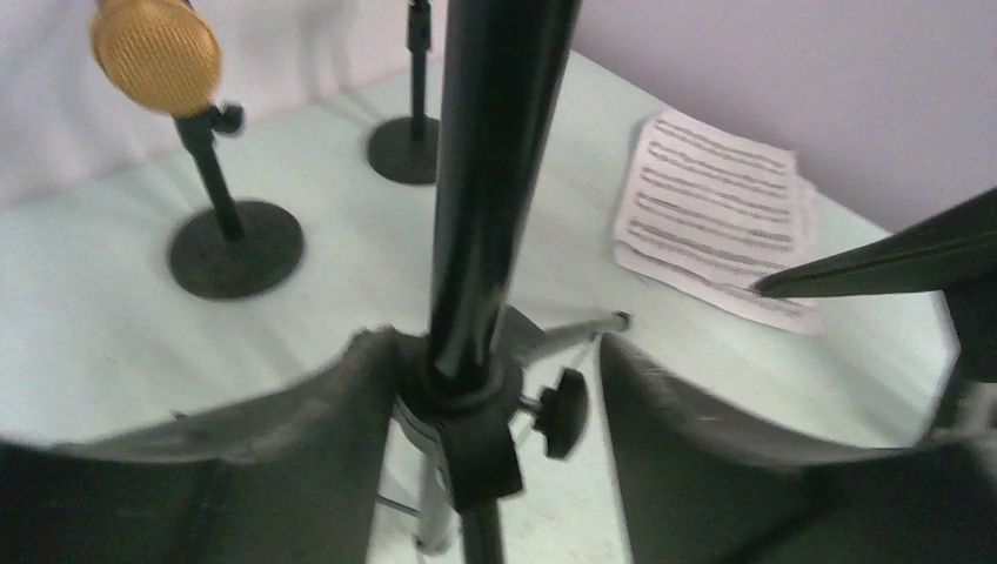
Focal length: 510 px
Does the tan microphone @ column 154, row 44 appear somewhere other than left of the photo's centre?
1) yes 2) no
2
If the robot grabbed at the view's centre and missed the tan microphone, on which side of the tan microphone did that attempt land, left or right?
1) right 2) left
1
